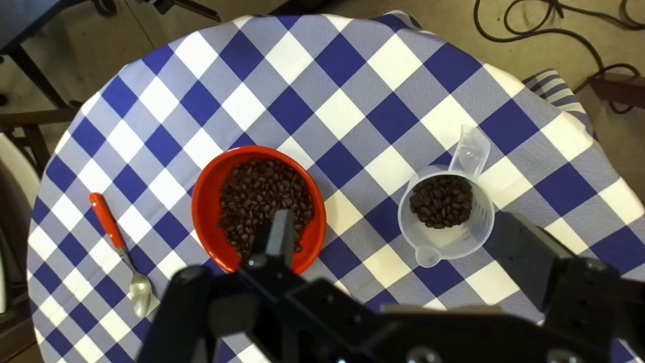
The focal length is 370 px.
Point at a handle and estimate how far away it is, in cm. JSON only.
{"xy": [102, 210], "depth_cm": 54.5}
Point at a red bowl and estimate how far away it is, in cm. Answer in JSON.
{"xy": [222, 253], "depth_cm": 46.4}
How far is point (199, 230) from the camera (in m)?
0.452
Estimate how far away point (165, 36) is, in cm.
133.2
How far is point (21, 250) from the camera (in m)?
1.021
